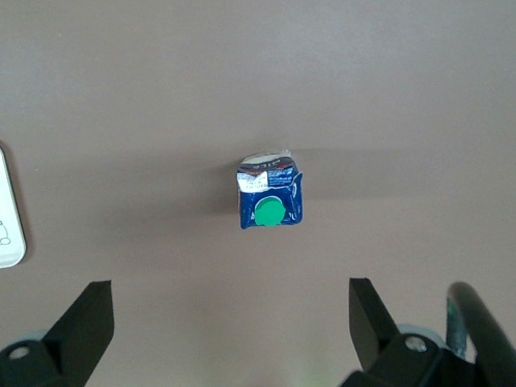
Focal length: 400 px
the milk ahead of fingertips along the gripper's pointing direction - 271 mm
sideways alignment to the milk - 28 mm right
